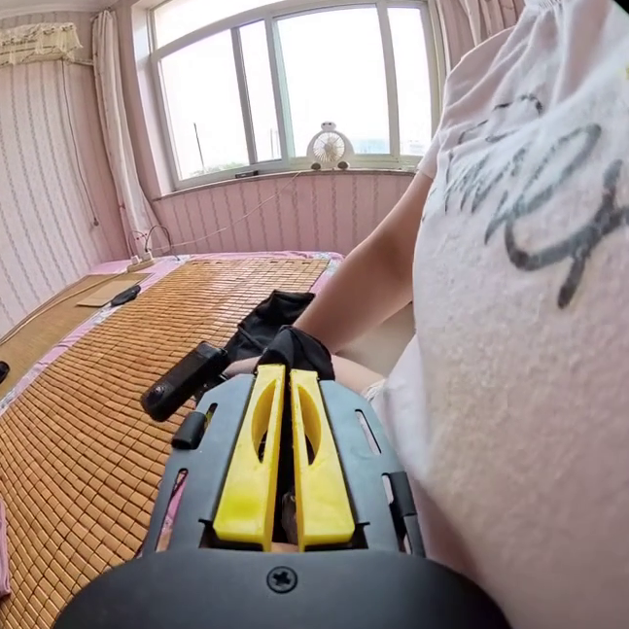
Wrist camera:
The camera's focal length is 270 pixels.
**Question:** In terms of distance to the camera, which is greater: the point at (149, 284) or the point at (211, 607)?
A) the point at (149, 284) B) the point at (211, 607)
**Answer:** A) the point at (149, 284)

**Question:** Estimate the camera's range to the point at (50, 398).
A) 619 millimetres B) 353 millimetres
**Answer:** A) 619 millimetres

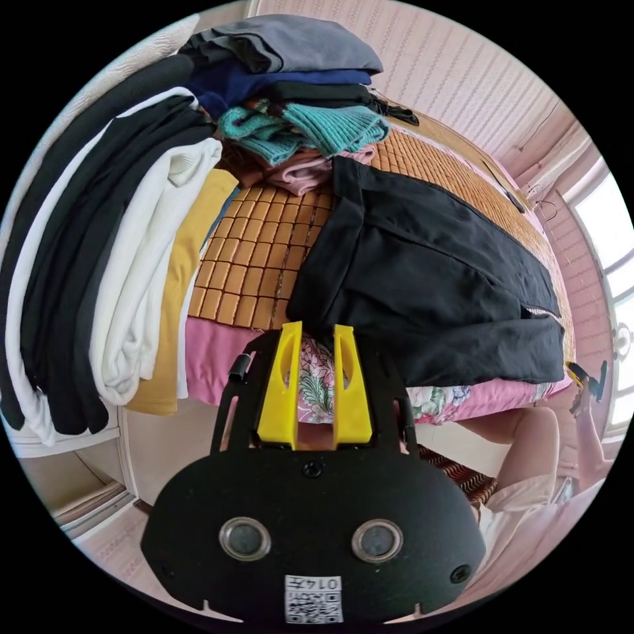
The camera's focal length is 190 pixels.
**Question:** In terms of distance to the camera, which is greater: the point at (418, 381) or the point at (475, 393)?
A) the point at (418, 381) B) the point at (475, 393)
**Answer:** B) the point at (475, 393)

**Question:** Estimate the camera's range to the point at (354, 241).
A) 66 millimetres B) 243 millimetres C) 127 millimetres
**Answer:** B) 243 millimetres

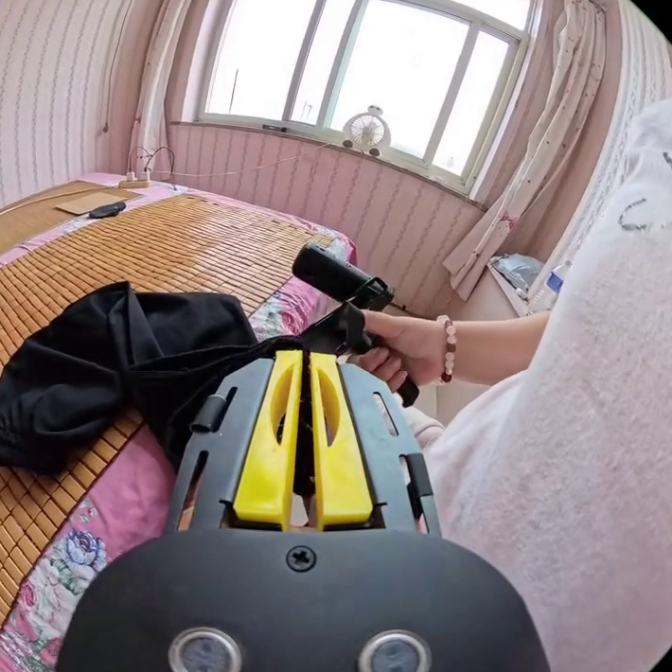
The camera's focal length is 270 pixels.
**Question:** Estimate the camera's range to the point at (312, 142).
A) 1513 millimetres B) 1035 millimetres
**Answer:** A) 1513 millimetres

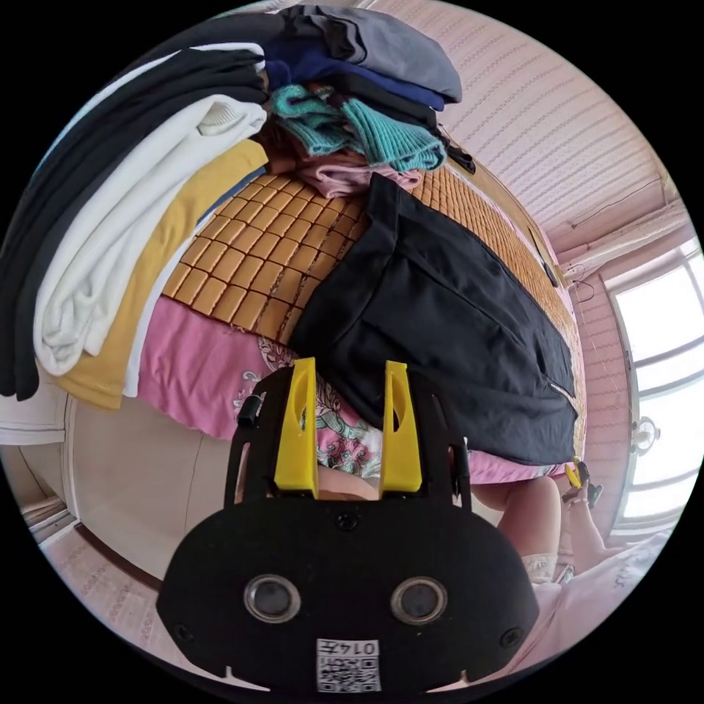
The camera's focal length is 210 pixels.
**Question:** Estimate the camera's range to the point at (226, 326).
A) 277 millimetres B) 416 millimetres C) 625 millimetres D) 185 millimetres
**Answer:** D) 185 millimetres

